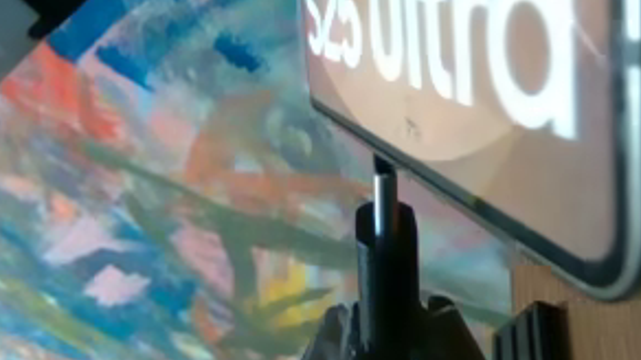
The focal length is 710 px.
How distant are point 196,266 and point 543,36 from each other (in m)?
1.259

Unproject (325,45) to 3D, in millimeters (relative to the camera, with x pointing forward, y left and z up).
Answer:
(91, -1, 18)

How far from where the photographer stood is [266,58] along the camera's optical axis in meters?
0.889

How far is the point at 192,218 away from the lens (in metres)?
1.168

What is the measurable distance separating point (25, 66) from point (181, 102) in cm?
21.3

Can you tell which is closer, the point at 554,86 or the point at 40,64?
the point at 554,86

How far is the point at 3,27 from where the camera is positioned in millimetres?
207

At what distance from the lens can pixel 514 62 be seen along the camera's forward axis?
0.044 m

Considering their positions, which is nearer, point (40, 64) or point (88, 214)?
point (40, 64)

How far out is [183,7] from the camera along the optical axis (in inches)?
33.45

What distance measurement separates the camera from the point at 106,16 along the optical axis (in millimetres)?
882

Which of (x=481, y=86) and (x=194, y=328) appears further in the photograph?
(x=194, y=328)

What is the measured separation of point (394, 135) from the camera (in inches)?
2.77

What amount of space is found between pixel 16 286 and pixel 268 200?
604 millimetres

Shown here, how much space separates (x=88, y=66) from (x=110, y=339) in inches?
29.11

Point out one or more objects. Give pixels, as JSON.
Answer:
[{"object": "charger", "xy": [380, 231]}]

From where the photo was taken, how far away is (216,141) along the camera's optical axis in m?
1.023

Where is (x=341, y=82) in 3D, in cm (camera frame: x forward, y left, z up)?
(8.6, -0.3, 1.2)
